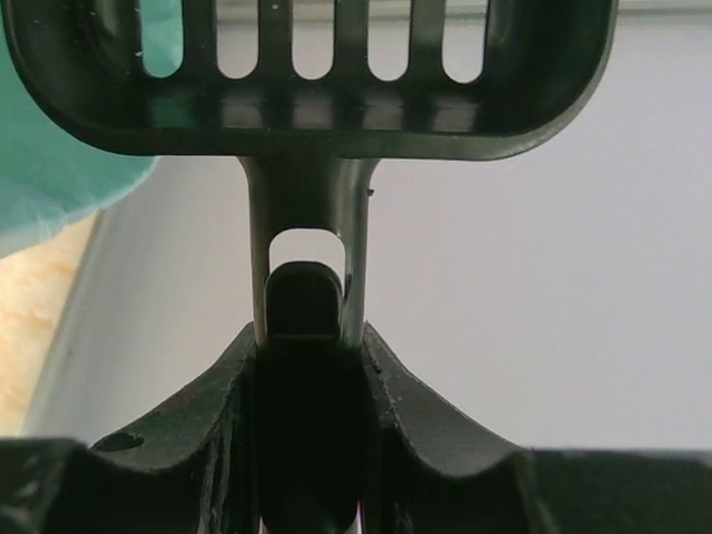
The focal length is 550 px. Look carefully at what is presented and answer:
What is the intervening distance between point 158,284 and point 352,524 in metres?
0.484

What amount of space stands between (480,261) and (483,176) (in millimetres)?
79

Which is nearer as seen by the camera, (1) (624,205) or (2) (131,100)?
(2) (131,100)

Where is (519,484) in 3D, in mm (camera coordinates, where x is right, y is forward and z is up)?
(11, 37, -14)

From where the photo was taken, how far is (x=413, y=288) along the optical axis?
48.3 cm

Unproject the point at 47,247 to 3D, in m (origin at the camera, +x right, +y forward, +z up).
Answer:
(-0.273, 0.472, 0.017)

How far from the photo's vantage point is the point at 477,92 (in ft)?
0.379

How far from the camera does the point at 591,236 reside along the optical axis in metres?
0.455

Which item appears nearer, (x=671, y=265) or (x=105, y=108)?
(x=105, y=108)

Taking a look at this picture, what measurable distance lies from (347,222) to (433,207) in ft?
1.310

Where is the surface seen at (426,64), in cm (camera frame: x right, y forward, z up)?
(1.4, 11.4, 4.2)

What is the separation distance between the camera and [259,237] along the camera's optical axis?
0.109 meters

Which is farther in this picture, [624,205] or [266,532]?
[624,205]

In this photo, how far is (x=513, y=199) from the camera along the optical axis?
480 millimetres

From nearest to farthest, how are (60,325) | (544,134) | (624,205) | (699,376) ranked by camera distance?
(544,134), (699,376), (624,205), (60,325)

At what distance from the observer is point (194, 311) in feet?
1.762

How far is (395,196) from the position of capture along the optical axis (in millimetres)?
511

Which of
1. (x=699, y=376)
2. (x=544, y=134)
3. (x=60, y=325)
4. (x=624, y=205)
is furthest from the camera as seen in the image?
(x=60, y=325)

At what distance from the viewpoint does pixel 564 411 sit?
42.4cm

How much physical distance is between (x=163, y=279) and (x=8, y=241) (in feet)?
1.332

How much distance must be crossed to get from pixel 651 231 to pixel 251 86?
1.378ft

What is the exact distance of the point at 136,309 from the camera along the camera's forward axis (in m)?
0.556

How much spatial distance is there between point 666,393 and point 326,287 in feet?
1.284
